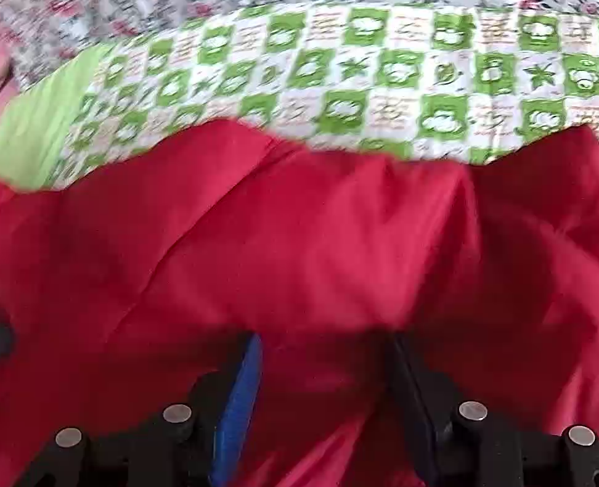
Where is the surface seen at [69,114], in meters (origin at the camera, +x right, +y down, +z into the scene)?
(-0.315, -0.174, 0.426)

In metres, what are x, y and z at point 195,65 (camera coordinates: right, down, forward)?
(-0.114, -0.190, 0.364)

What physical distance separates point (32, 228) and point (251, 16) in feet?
1.002

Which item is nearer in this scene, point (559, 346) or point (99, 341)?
point (559, 346)

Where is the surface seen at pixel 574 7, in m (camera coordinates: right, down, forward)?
(0.255, -0.225, 0.234)

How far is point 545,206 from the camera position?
0.120 metres

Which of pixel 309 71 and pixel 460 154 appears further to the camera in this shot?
pixel 309 71

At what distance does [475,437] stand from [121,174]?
0.151 metres

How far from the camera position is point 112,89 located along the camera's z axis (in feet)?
1.352

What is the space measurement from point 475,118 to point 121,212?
249mm

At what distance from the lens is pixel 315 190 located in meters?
0.127

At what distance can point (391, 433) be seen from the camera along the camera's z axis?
0.095m

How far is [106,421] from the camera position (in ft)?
0.328

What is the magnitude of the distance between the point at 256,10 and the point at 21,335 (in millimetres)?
362

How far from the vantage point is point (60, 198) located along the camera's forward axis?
166mm

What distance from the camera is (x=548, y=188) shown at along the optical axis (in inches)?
4.88

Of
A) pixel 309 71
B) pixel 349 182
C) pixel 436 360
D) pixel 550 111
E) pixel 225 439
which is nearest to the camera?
pixel 225 439

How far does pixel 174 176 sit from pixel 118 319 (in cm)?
5.6

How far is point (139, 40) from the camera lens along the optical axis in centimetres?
40.1

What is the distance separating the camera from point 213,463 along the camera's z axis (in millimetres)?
63

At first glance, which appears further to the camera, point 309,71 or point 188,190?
point 309,71

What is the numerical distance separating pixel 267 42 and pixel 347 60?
0.091 metres

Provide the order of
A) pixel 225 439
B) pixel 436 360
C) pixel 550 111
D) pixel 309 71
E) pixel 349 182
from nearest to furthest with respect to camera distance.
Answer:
pixel 225 439 → pixel 436 360 → pixel 349 182 → pixel 550 111 → pixel 309 71
